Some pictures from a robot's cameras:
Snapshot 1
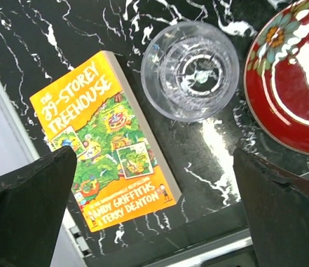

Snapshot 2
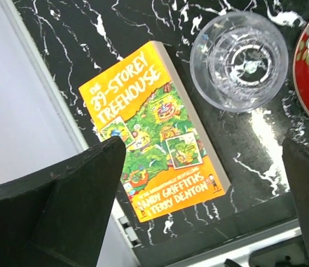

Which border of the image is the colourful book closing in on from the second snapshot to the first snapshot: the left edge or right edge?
left edge
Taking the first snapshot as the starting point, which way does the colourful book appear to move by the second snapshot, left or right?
right
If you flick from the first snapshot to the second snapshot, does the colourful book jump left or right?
right
